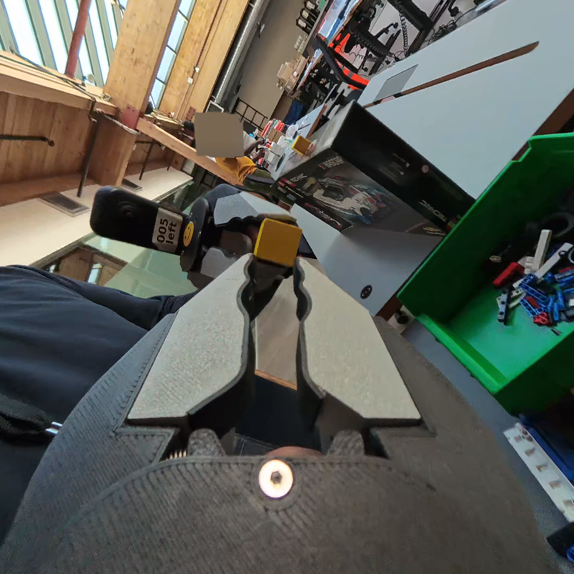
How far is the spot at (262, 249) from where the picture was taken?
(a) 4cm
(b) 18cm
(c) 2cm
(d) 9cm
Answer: b
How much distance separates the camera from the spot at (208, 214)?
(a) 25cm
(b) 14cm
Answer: a
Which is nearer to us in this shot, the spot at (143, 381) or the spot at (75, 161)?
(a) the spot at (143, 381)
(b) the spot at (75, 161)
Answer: a
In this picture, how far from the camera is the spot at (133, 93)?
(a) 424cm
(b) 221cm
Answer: a
